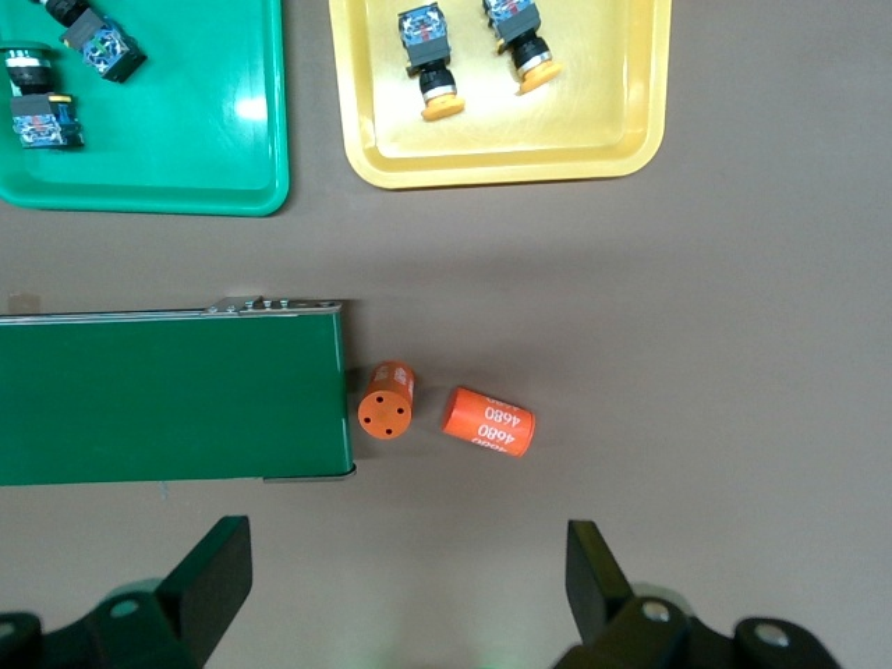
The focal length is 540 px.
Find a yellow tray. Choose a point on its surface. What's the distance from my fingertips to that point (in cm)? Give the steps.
Where the fingertips would meet: at (414, 533), depth ≈ 16.4 cm
Yellow tray: at (502, 158), depth ≈ 46.5 cm
Ahead = object depth − fingertip depth = 46.5 − 16.4 = 30.1 cm
Right of the fingertips ≈ 5.6 cm
Down from the fingertips ≈ -21.4 cm
Distance = √(ahead² + right² + down²) = √(30.1² + 5.6² + (-21.4)²) = 37.4 cm
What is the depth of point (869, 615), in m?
0.627
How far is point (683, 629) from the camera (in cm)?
10.0
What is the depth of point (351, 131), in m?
0.443
